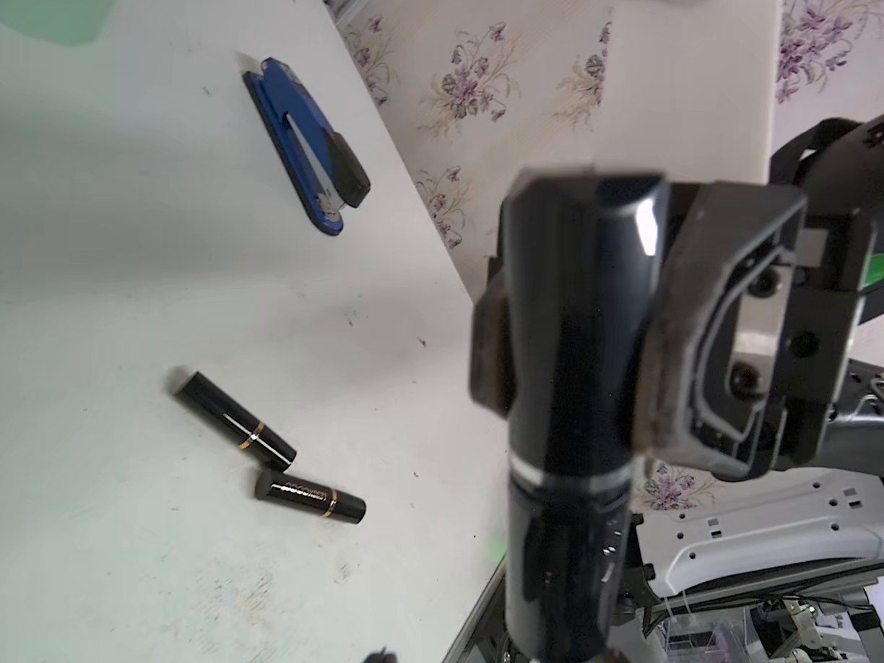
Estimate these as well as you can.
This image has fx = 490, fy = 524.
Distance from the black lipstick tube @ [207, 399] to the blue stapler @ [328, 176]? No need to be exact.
0.26 m
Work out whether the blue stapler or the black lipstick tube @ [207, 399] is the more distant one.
The blue stapler.
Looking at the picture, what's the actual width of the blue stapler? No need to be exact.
0.06 m wide.
